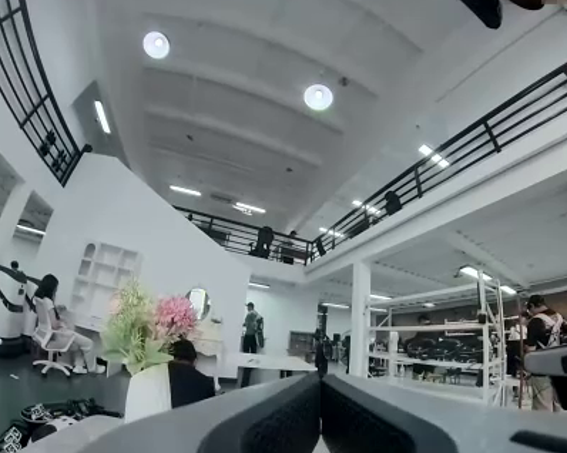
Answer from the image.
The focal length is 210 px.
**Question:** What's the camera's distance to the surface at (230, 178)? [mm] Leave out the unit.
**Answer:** 7639

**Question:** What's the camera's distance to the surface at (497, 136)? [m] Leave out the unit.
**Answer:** 1.814

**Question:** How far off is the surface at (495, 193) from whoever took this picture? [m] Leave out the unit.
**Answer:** 1.659

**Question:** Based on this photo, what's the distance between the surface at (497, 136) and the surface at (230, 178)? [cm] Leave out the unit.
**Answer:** 727.6

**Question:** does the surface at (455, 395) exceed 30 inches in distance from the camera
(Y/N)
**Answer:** Y

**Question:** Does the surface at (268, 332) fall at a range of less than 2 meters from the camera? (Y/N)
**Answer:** N

